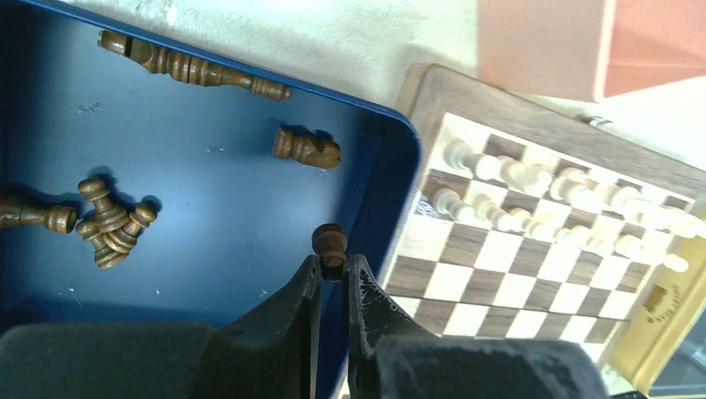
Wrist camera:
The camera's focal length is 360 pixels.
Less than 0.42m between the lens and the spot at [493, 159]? yes
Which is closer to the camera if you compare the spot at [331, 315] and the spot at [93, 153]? the spot at [93, 153]
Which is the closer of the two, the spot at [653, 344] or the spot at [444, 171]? the spot at [444, 171]
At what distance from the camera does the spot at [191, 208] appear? 0.205m
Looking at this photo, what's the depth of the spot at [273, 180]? 0.212m
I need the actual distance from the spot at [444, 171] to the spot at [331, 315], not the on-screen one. 0.119m
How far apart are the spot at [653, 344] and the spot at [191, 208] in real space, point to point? 0.403m
